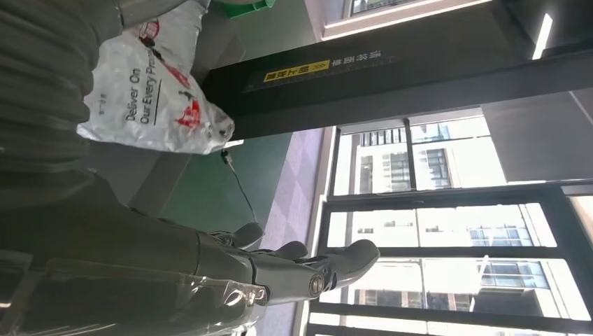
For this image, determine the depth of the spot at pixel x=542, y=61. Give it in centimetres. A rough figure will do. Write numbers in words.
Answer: Twenty-seven centimetres.
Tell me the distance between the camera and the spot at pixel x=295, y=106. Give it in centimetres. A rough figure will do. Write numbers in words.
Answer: Thirty-five centimetres.
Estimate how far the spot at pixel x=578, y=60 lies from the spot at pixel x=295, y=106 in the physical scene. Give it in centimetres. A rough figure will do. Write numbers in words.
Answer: Twenty-seven centimetres.
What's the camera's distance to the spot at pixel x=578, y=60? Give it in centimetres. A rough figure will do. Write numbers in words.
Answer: Twenty-six centimetres.
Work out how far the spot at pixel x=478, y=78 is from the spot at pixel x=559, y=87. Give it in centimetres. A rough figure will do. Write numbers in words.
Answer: Seven centimetres.
